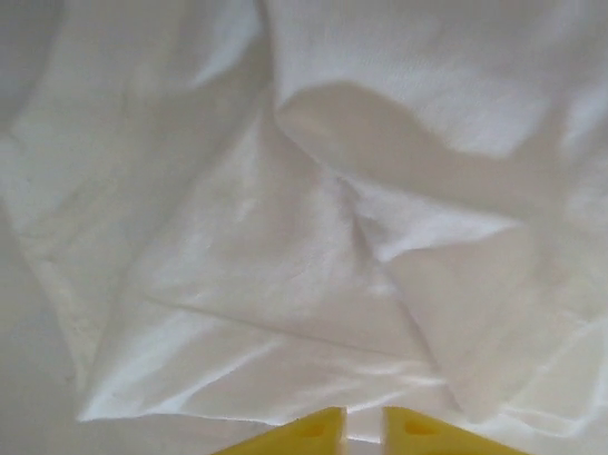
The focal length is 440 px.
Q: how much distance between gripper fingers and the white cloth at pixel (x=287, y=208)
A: 0.068 m
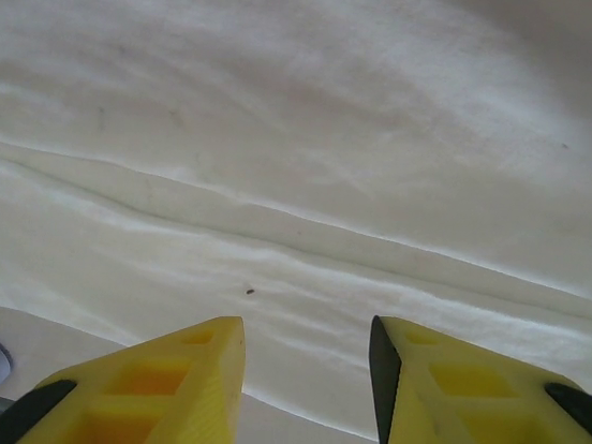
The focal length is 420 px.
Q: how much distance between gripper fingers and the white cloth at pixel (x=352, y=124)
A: 0.089 m
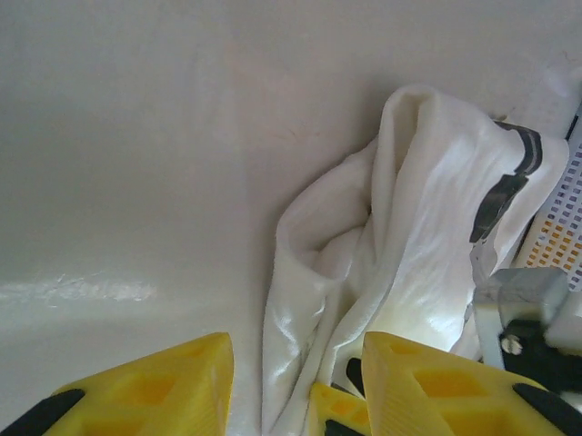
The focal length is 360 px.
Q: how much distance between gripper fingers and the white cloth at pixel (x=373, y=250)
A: 0.088 m
